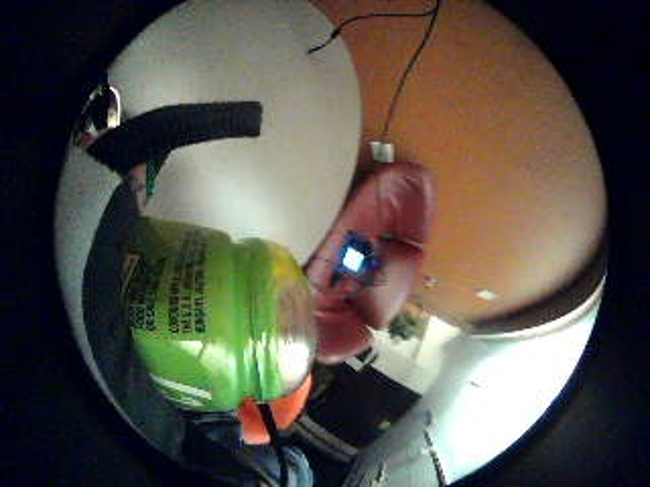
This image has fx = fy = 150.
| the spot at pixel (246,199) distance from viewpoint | 31 cm |
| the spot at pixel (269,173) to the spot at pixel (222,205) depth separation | 6 cm |
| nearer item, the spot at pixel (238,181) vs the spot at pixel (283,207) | the spot at pixel (238,181) |
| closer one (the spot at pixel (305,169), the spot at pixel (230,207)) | the spot at pixel (230,207) |
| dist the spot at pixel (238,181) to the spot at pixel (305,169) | 19 cm |
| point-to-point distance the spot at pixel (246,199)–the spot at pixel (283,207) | 11 cm |
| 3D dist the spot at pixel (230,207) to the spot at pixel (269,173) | 12 cm |
